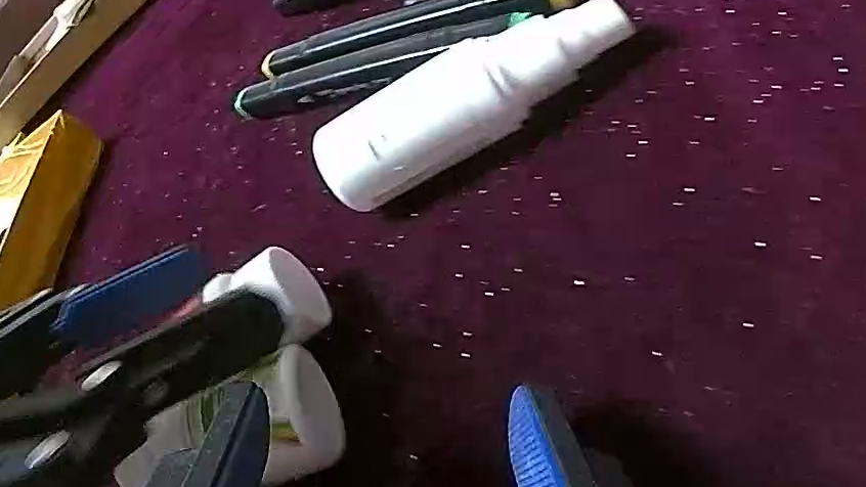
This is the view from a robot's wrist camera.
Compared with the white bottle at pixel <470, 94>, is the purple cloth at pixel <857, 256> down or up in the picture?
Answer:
down
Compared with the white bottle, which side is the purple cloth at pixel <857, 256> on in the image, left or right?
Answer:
right
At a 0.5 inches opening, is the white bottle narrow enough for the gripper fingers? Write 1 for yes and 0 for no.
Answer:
0
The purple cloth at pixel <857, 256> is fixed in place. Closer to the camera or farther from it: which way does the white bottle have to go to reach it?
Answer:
closer
